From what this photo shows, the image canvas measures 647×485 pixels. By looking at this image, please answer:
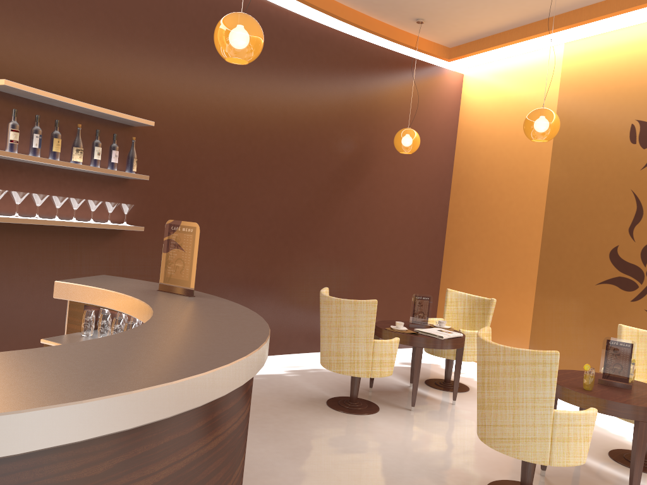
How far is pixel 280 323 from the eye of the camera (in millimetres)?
6194

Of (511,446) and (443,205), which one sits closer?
(511,446)

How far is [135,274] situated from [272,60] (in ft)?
8.52

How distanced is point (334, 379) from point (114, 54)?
3698 millimetres

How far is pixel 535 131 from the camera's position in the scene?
472 centimetres

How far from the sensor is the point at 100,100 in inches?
175

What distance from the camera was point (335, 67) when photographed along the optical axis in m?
6.36

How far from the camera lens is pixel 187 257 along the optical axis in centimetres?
315

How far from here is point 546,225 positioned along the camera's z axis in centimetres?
621

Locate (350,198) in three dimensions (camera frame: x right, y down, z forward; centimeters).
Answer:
(32, -52, 665)

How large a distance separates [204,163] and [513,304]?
3.84 m

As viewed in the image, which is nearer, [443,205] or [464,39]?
[464,39]

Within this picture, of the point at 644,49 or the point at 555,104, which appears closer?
the point at 644,49

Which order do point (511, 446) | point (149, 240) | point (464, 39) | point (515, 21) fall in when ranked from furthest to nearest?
1. point (464, 39)
2. point (515, 21)
3. point (149, 240)
4. point (511, 446)

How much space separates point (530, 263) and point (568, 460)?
11.3 feet

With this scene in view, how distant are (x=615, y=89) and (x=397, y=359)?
3907 mm

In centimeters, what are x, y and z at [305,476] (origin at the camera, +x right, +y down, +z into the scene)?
(-11, 147, 351)

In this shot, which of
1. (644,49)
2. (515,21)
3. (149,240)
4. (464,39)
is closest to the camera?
(149,240)

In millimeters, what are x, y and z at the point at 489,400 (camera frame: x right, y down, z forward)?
(1000, 951, 3379)

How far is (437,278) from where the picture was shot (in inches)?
297

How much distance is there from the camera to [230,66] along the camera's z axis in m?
5.46

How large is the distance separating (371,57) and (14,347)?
4.85 m

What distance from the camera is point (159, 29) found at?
483 cm
